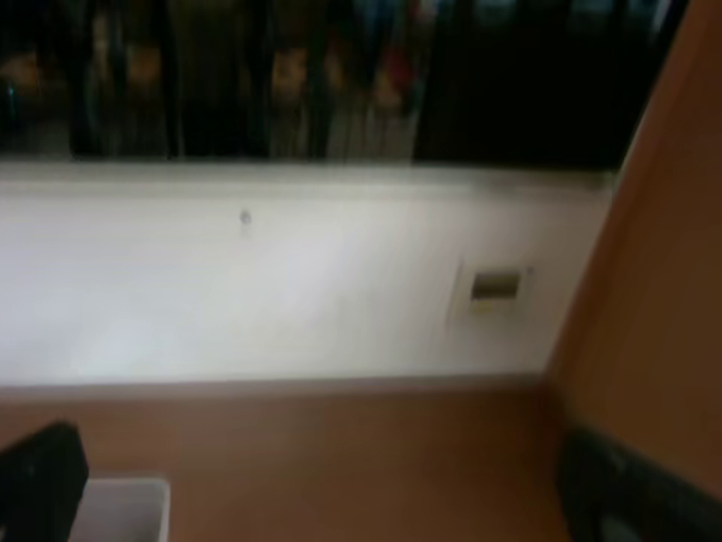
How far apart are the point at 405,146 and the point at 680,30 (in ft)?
1.29

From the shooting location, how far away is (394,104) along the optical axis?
0.72m

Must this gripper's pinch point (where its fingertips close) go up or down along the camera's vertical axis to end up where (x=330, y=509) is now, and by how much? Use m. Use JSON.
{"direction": "down", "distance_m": 0.307}

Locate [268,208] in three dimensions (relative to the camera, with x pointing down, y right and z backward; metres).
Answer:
(-0.091, -0.136, -0.704)

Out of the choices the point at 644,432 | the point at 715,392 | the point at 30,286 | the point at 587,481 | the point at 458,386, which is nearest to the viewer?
the point at 587,481

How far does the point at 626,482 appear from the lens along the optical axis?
0.254 feet

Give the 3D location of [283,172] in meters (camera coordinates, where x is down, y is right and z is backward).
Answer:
(-0.142, -0.112, -0.697)

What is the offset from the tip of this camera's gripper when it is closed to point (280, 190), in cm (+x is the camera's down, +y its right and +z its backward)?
(-15.0, -10.7, -59.8)

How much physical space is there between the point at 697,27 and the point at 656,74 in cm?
10.0

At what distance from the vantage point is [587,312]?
880 mm

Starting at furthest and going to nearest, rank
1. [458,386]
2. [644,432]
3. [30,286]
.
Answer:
[458,386], [644,432], [30,286]

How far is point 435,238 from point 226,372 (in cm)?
43.3

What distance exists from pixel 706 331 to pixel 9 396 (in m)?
1.05

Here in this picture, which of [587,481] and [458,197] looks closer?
[587,481]

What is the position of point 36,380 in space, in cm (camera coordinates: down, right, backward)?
(18.9, -56.1, -79.5)

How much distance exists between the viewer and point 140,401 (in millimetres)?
809

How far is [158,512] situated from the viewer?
2.145 ft

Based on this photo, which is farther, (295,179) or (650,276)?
(650,276)

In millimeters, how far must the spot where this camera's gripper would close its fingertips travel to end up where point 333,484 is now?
696

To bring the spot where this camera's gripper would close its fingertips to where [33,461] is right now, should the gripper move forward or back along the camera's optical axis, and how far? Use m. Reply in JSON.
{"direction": "back", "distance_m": 0.021}

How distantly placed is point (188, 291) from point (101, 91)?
313 millimetres

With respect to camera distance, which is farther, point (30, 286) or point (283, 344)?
point (283, 344)

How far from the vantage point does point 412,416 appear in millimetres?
861

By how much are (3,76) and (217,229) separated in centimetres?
34.2

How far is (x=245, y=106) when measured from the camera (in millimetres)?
678

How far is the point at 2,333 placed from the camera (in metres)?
0.73

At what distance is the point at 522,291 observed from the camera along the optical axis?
0.88 m
